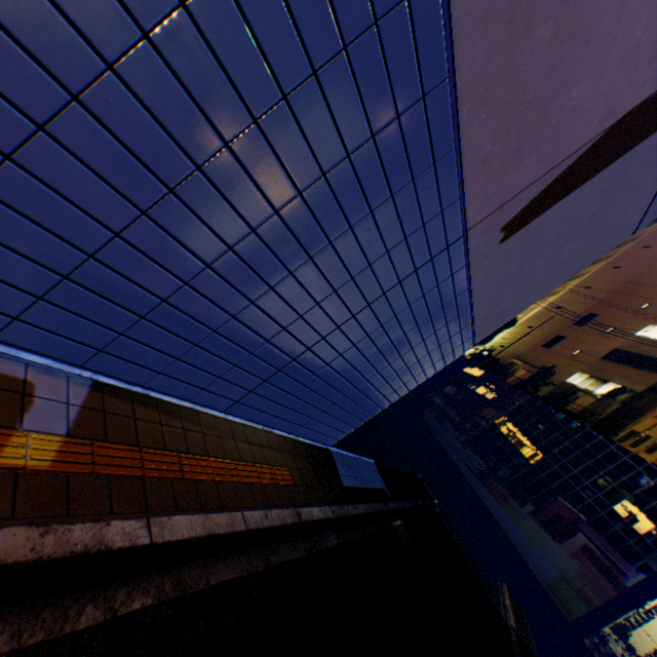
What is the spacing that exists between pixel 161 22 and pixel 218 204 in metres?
1.14

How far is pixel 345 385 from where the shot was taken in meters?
6.42

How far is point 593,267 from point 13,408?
172 feet

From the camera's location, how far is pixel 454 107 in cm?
321

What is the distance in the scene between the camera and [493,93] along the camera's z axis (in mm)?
3275

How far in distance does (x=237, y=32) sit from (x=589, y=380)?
31234 mm

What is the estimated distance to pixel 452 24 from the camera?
2.63 meters

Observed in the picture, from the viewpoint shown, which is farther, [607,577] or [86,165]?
[607,577]

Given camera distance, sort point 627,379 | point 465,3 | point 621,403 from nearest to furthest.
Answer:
point 465,3
point 621,403
point 627,379

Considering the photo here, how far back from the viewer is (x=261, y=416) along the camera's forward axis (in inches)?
226

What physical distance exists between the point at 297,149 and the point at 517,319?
150ft

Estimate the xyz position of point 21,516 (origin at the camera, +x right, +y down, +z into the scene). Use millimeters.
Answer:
(-2024, 1240, 2162)

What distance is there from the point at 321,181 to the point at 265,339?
2.11 metres

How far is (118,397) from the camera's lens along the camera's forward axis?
11.5 ft

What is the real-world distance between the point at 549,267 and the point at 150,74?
7616 mm

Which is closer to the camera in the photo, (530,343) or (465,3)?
(465,3)

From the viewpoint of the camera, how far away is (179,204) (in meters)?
2.63

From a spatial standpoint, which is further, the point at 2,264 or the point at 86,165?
the point at 2,264

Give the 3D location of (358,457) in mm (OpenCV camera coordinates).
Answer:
(964, 4103, 10461)

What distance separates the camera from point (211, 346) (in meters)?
3.95

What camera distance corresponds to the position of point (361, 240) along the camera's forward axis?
12.6ft

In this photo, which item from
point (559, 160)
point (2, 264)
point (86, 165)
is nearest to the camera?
point (86, 165)

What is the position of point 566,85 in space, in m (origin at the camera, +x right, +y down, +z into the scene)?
(2.63, -2.68, 3.63)
